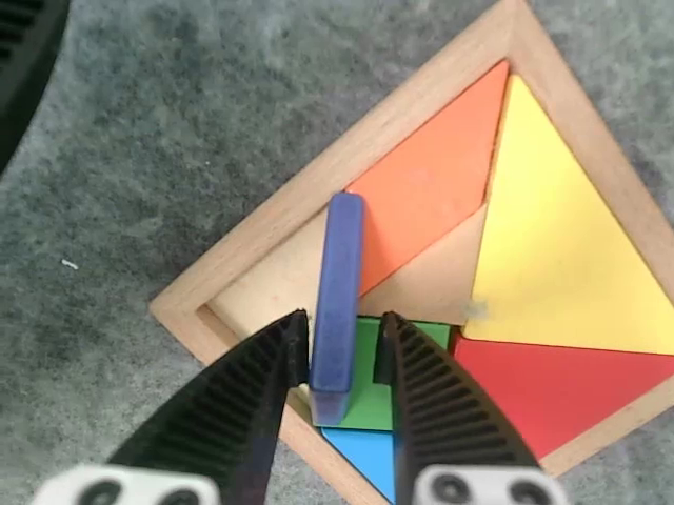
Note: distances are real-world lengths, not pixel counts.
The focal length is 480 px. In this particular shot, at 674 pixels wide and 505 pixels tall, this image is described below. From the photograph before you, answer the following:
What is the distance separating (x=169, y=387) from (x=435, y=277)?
0.089m

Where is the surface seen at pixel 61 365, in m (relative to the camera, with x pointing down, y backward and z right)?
(0.037, -0.148, -0.083)

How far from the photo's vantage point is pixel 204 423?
88 mm

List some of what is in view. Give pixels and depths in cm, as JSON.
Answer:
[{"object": "square wooden tray", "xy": [348, 160], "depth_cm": 12.1}]

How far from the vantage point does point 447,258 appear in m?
0.128

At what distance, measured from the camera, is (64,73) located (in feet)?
0.402

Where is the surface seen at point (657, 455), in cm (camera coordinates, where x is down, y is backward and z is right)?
(6.8, -15.6, 10.7)

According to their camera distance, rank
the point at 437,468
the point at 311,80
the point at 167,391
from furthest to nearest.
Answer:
the point at 167,391 → the point at 311,80 → the point at 437,468

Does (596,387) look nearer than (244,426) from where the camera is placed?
No

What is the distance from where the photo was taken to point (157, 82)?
12.3 cm

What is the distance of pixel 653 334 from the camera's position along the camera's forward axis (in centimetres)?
13.2

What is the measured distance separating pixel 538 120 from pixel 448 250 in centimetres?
3.9

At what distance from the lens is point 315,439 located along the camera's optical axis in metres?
0.144

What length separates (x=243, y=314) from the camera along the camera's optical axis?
13.9 centimetres

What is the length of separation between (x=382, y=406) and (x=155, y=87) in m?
0.107

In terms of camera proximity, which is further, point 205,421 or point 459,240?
point 459,240

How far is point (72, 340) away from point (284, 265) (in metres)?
0.070

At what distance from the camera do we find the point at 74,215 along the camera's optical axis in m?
0.134
